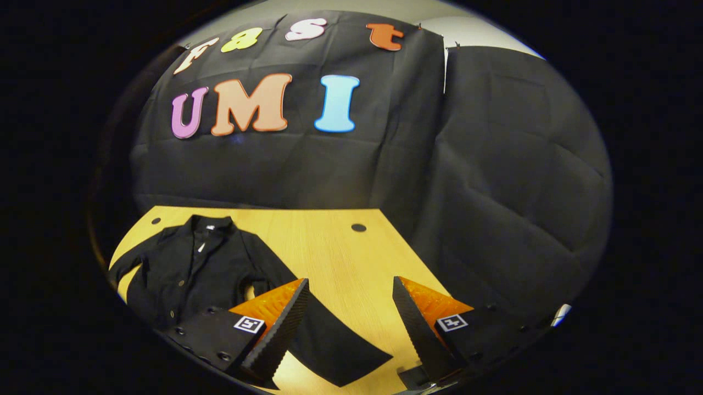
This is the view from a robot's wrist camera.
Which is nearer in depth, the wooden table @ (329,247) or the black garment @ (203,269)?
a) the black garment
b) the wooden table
a
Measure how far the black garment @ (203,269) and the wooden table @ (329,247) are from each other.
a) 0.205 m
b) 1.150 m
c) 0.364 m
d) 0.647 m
c
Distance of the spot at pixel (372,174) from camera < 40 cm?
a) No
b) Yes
a
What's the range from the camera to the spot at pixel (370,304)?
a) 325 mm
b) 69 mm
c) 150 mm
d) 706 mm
a
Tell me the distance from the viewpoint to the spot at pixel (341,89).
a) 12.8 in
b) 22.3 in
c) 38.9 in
b
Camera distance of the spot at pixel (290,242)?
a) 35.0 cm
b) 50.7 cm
b
